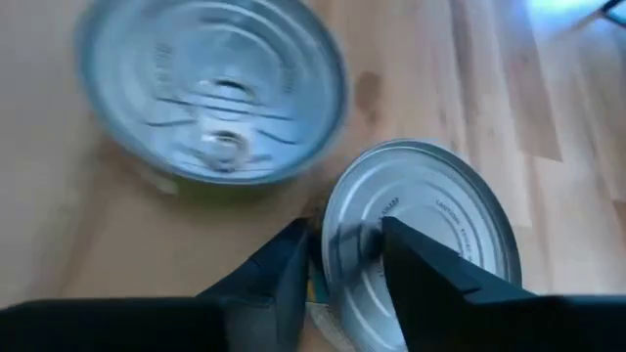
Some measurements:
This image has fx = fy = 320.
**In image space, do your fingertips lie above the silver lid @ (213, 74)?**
No.

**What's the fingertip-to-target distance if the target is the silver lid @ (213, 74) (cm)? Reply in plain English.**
6.9 cm away.

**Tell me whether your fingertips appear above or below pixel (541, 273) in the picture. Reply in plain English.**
In the picture, the fingertips are above pixel (541, 273).

